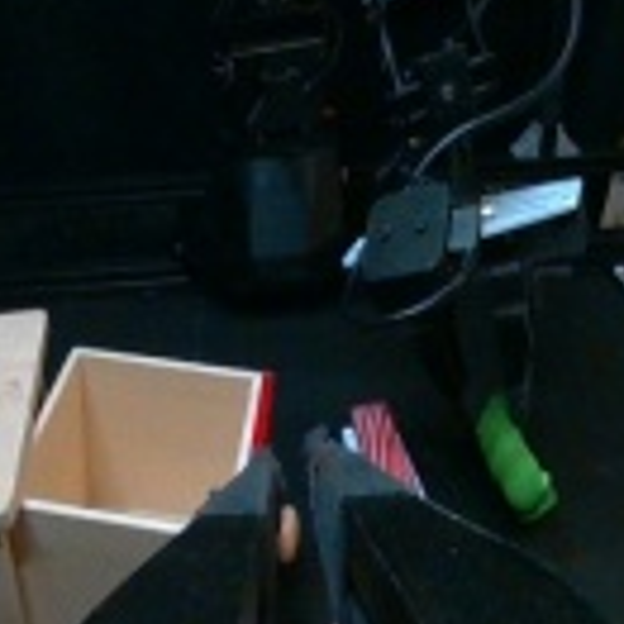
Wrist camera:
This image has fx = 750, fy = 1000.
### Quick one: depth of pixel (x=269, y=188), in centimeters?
About 60.2 cm

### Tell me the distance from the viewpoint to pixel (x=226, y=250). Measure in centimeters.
About 63.0 cm

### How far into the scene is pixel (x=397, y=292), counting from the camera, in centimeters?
About 38.9 cm

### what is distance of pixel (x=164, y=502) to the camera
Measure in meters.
About 0.440 m

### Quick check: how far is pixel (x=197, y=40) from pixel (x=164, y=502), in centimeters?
About 47.5 cm

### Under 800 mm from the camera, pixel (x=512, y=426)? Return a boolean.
True

